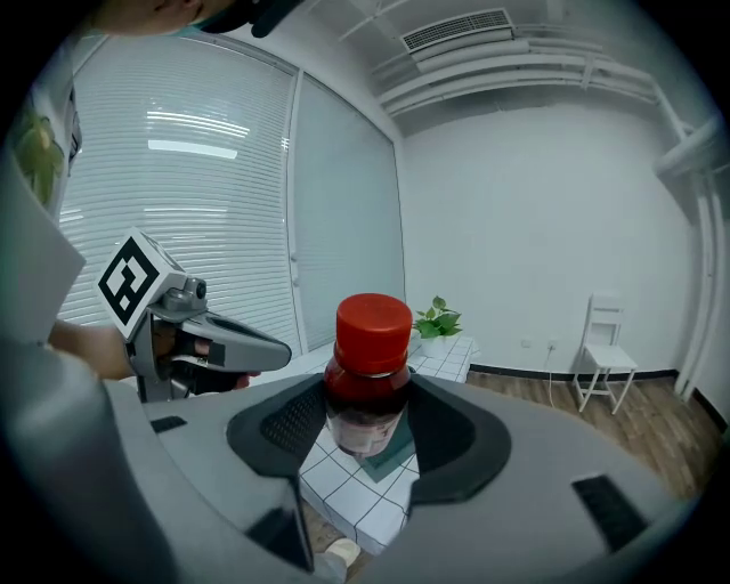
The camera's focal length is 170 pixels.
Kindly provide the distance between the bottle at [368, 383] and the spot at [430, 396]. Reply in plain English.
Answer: About 3.2cm, straight-line.
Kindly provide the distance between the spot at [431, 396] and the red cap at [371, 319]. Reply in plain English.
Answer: About 5.1cm, straight-line.
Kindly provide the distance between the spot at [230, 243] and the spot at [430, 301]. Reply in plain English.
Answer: About 158.1cm, straight-line.
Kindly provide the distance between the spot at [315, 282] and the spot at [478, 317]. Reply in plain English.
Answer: About 146.5cm, straight-line.
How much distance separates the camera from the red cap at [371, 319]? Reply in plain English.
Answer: 7.5cm.
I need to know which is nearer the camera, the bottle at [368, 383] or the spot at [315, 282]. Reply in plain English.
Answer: I'd say the bottle at [368, 383].
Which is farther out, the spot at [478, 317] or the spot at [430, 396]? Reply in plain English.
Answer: Looks like the spot at [478, 317].
